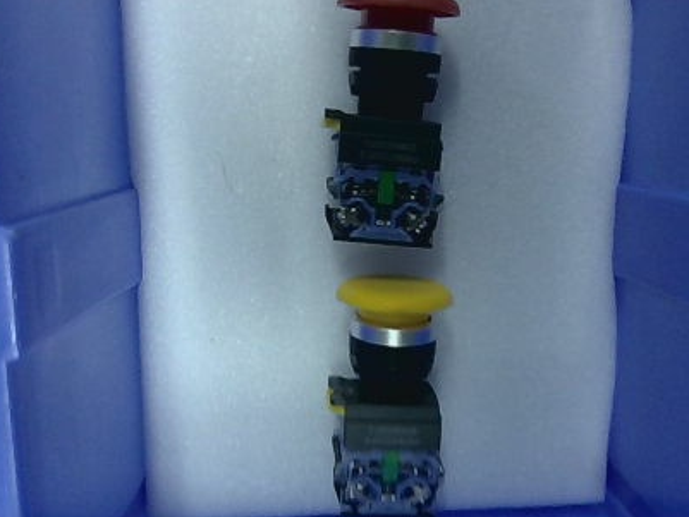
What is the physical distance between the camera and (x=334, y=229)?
254 mm

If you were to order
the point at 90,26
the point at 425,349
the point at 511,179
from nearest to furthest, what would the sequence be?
the point at 90,26 → the point at 425,349 → the point at 511,179

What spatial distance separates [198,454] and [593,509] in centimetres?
14.9

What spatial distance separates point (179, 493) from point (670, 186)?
0.20 meters

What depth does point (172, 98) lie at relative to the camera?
0.896 ft

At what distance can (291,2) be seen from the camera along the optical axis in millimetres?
269

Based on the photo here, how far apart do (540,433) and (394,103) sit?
134 mm

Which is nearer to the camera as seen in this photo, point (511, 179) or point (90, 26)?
point (90, 26)

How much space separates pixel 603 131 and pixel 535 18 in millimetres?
46

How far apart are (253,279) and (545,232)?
10.5cm

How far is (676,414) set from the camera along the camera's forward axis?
9.46 inches

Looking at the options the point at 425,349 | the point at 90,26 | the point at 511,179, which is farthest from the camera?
the point at 511,179

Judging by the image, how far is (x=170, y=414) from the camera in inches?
11.39

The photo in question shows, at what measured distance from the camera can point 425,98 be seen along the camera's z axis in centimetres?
25.1

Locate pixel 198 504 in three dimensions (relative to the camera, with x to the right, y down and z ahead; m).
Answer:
(-0.053, 0.090, 0.290)

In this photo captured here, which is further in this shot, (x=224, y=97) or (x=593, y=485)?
(x=593, y=485)

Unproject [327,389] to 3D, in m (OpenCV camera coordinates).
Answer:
(-0.006, 0.047, 0.287)

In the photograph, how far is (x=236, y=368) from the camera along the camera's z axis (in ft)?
0.94

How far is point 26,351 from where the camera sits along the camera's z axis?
0.19 m

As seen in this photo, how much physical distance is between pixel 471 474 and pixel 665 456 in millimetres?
73

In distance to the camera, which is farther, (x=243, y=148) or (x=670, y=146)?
(x=243, y=148)

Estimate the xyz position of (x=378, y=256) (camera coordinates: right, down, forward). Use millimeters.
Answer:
(12, -1, 281)

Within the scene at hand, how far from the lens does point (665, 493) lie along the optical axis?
247mm
